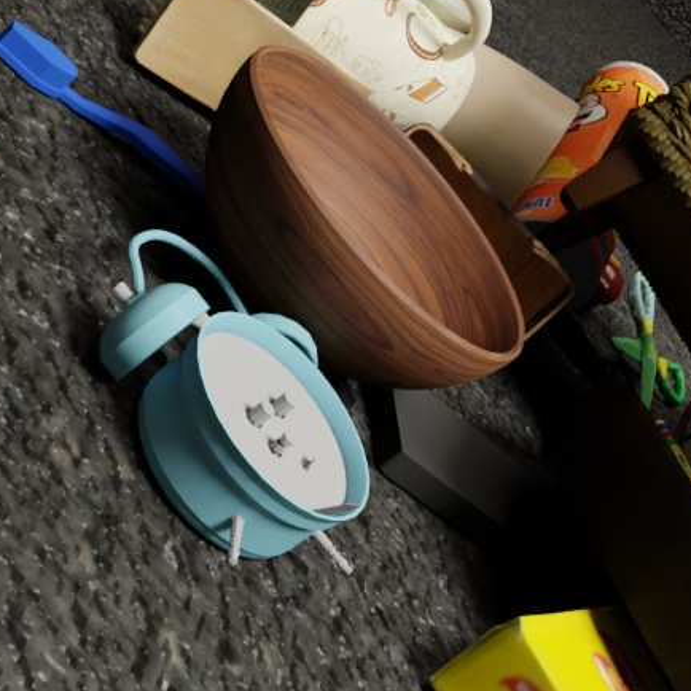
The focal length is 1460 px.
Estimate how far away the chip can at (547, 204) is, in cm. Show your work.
Edge pixels: (632, 61), (575, 305)
Physical size across the view: about 15.1 cm
Size in pixels = sqrt((632 - 575)^2 + (305 - 61)^2) = 251 px
Depth = focal length * physical size / size in pixels = 1460 * 15.1 / 251 = 87.8 cm
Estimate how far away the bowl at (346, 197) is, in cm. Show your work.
Edge pixels: (229, 83), (510, 364)
Physical size across the view: about 14.9 cm
Size in pixels = sqrt((510 - 229)^2 + (364 - 83)^2) = 397 px
Depth = focal length * physical size / size in pixels = 1460 * 14.9 / 397 = 54.8 cm
